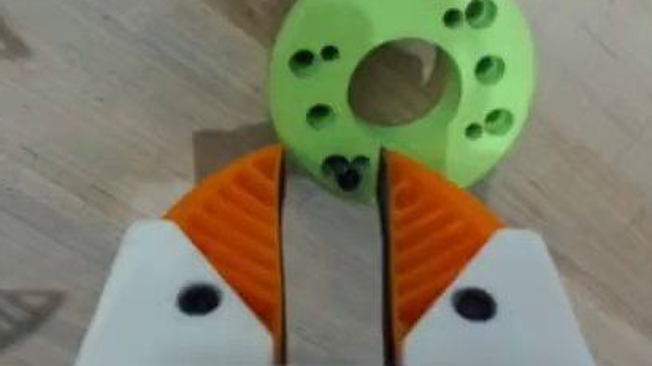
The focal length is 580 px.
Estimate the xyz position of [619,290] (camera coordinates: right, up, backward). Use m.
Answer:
(0.133, -0.049, -0.265)

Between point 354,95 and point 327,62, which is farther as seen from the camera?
point 354,95

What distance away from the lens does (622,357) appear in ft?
0.928

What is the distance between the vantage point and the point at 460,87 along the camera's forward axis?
19.9 cm

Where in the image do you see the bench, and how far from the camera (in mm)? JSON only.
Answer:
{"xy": [0, 97], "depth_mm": 206}

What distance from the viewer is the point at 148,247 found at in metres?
0.157

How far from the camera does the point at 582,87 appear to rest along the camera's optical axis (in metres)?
0.220

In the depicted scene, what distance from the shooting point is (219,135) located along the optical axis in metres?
0.218

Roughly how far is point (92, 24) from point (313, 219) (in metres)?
0.109

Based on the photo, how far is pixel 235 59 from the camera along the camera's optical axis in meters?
0.205

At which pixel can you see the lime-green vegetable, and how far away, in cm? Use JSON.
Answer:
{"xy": [403, 68], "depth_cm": 21.1}

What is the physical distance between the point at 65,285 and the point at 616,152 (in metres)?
0.232

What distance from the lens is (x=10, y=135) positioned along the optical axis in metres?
0.213

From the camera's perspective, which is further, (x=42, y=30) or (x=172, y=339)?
(x=42, y=30)

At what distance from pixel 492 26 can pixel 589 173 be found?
8.7cm

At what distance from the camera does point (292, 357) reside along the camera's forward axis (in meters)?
0.267

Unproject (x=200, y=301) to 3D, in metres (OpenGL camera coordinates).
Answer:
(-0.031, -0.029, -0.144)

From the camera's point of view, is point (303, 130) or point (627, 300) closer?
point (303, 130)

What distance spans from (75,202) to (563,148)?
0.635 ft
